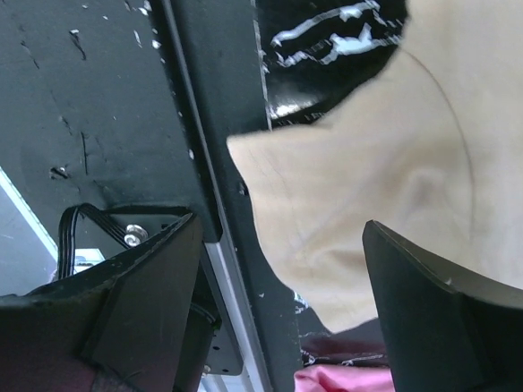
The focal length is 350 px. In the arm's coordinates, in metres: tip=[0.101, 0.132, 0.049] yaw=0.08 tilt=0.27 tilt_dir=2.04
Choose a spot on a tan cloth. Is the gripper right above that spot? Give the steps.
Tan cloth: at (445, 149)
Spot straight below the gripper: (287, 171)
Offset right in the picture: about 0.075 m
Offset up in the picture: about 0.018 m
Picture right, in the arm's axes = (cos(yaw), sin(yaw)) = (cos(0.08), sin(0.08)) = (0.997, 0.080)
Picture up, in the arm's axes = (-sin(yaw), cos(yaw)) = (-0.080, 0.997)
Move = offset right * picture right + offset up * picture up = 0.075 * (0.997, 0.080) + 0.018 * (-0.080, 0.997) = (0.073, 0.024) m
Target = tip + move = (0.101, 0.132) + (0.073, 0.024) = (0.174, 0.156) m
Distance to move = sqrt(0.073^2 + 0.024^2) = 0.077 m
Lined up (within 0.02 m)? 0.077 >= 0.02, so no
